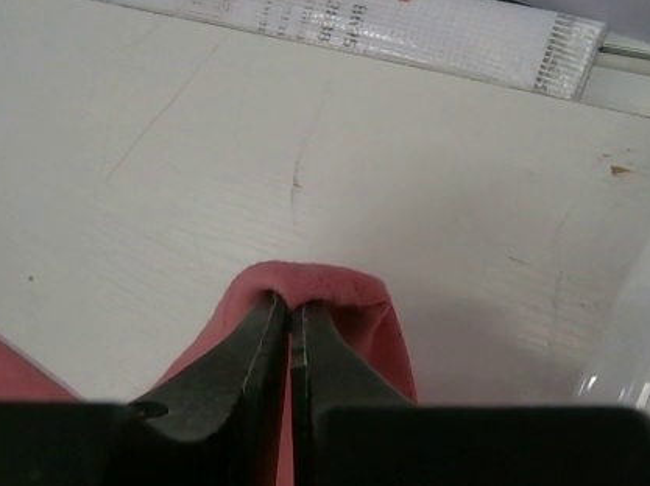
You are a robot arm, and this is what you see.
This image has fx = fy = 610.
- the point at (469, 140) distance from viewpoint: 0.25 meters
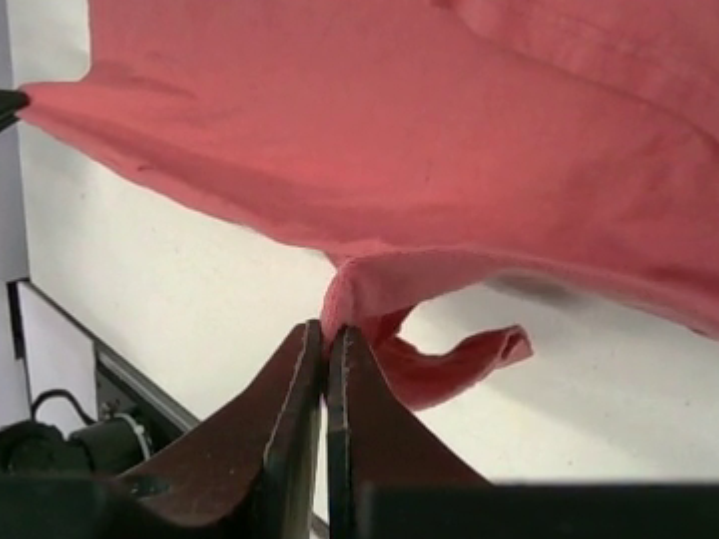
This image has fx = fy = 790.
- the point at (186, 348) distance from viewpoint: 0.61 meters
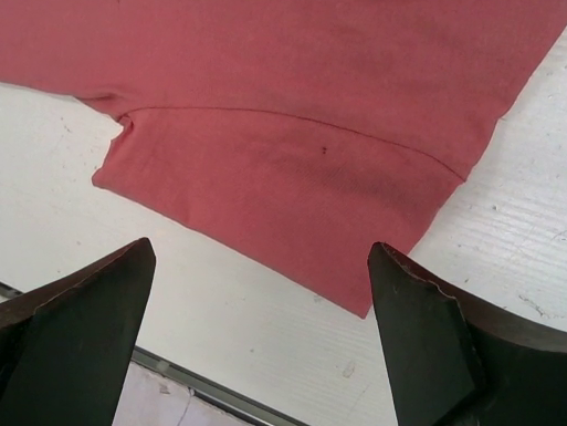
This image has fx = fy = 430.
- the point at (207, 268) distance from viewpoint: 0.30 meters
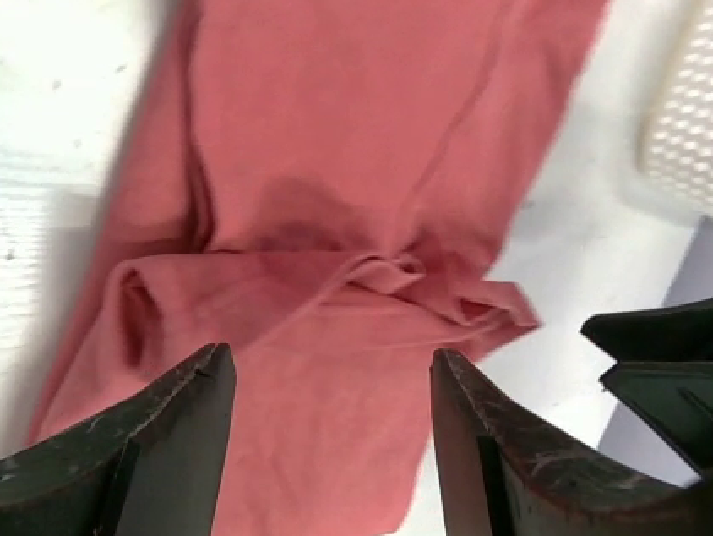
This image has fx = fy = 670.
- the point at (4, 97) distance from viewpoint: 0.19 meters
